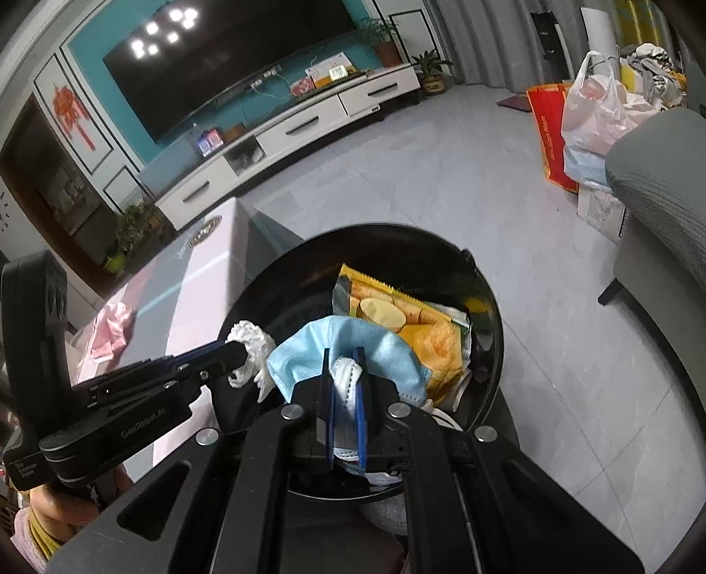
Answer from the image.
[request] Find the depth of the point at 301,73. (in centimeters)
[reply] About 152.9 cm from the camera.
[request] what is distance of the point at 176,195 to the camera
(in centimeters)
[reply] Maybe 153.0 cm.
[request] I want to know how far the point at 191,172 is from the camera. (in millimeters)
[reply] 1491 mm from the camera.
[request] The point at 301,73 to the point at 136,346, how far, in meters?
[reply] I'd say 2.002 m.
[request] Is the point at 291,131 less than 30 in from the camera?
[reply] no
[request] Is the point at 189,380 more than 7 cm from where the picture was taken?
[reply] yes
